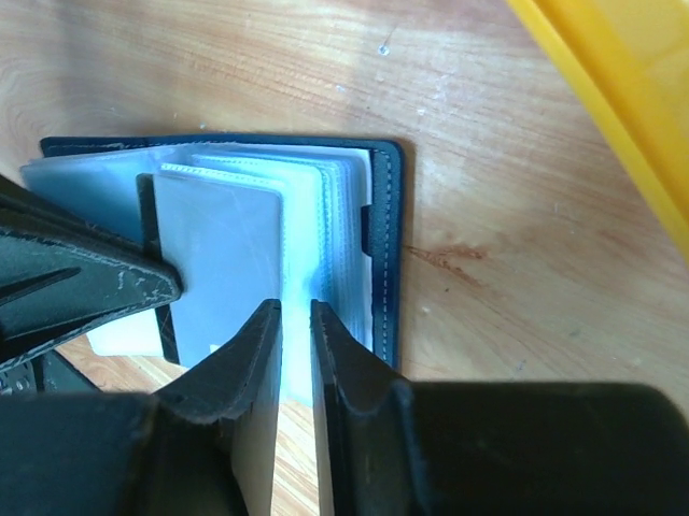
the spot at (534, 339) distance from viewpoint: 5.2 in
sensor-to-spot at (603, 301) distance: 4.7 in
distance the spot at (567, 159) to the spot at (534, 339): 1.9 in
measured distance the spot at (226, 68) to the spot at (603, 301): 5.2 in
the spot at (342, 327) → the spot at (33, 280) length: 4.5 in
extra camera distance the spot at (284, 205) compared to the spot at (342, 327): 1.1 in
more remote of the spot at (567, 159) and the spot at (33, 280): the spot at (33, 280)
the spot at (226, 68) observed depth: 6.0 in
